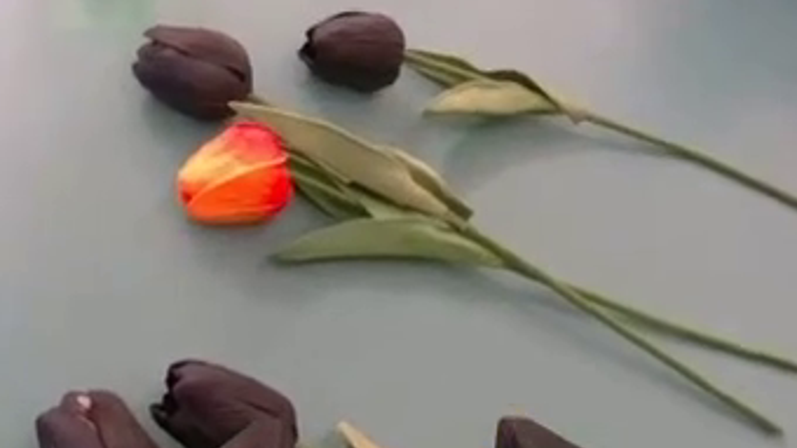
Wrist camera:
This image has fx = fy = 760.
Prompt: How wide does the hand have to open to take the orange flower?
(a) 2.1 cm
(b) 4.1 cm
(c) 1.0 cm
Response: (b) 4.1 cm

